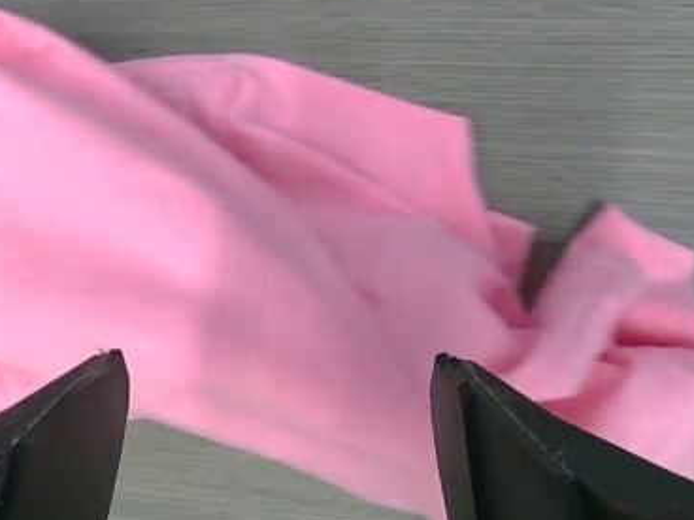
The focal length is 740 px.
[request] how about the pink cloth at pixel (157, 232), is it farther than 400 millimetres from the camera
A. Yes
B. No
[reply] B
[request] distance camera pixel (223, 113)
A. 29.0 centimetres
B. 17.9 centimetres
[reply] A
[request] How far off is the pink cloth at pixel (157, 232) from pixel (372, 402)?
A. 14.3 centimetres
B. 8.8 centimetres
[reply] B
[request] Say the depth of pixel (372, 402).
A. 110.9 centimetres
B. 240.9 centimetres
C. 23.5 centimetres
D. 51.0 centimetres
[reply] C
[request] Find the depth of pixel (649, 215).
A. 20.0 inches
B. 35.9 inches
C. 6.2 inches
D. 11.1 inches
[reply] D
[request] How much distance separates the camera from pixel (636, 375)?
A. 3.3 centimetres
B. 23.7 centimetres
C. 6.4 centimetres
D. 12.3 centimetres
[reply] B
